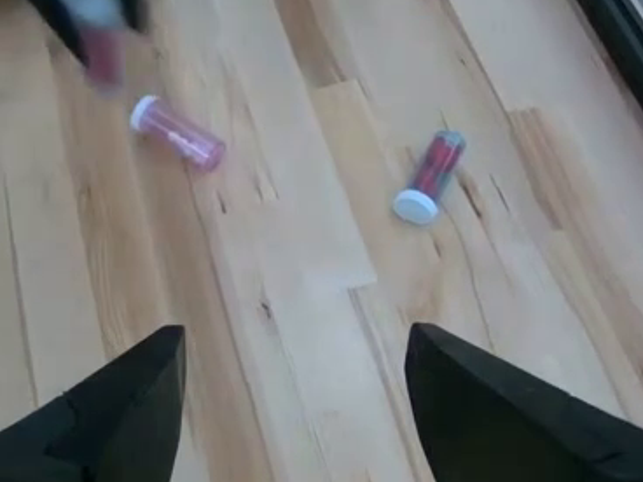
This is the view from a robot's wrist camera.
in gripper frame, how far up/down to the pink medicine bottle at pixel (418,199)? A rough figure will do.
Down 0.04 metres
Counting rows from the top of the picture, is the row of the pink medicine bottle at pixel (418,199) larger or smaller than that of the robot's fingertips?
Smaller
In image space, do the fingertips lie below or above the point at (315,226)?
Below
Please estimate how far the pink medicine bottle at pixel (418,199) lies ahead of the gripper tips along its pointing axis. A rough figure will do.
0.24 metres
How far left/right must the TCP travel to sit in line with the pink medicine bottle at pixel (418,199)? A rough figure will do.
Right 0.10 metres
